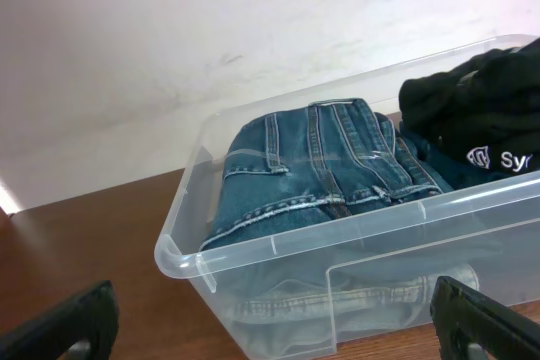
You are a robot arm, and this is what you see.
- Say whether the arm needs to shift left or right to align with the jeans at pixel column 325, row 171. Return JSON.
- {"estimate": "right"}
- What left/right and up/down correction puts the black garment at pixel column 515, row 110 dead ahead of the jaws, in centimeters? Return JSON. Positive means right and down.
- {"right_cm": 18.2, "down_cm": -1.2}
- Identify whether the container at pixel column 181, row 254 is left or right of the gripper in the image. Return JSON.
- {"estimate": "left"}
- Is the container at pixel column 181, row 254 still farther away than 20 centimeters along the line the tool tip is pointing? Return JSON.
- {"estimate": false}
